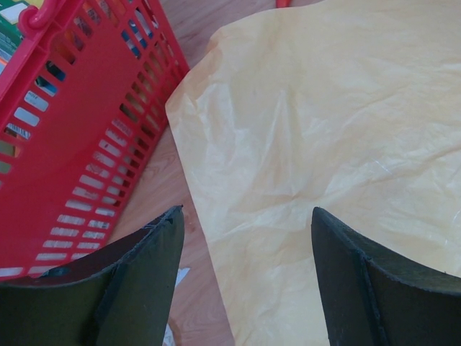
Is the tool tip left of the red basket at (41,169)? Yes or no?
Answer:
No.
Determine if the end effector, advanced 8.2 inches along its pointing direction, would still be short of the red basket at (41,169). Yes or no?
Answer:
No.
